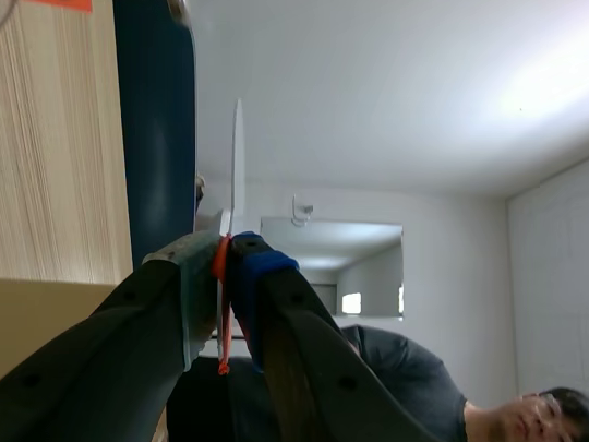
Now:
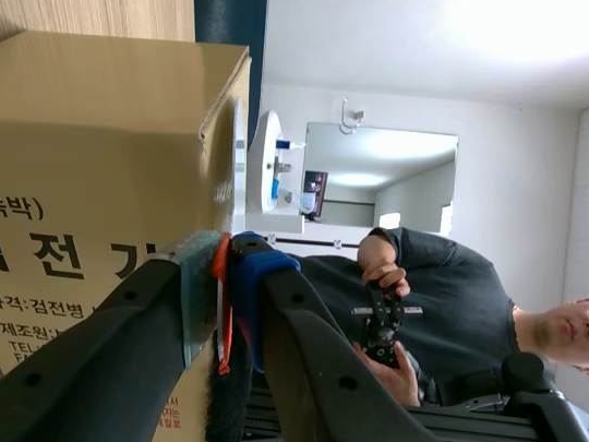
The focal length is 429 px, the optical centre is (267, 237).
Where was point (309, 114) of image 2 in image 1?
[261, 209]
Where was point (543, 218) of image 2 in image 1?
[489, 298]
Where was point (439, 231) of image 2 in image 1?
[396, 315]
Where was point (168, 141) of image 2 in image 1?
hidden
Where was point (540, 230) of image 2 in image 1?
[487, 310]
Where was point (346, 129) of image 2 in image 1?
[298, 222]
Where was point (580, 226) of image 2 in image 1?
[522, 304]
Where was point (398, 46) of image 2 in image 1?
[339, 149]
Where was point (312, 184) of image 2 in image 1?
hidden
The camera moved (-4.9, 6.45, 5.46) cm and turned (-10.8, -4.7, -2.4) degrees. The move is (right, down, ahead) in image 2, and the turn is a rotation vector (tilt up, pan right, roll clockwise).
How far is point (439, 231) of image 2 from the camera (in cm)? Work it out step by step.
Same point in image 1: (396, 315)
Lens distortion: small
With the camera's turn undone = (396, 315) rotated by (10.8, 4.7, 2.4) degrees = (431, 240)
Disparity in y = 240 − 231 = 9 px, too small to triangulate
Estimated depth ≈ 270.2 cm
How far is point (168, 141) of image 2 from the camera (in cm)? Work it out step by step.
Same point in image 1: hidden, so can't triangulate
Estimated depth ≈ 12.0 cm
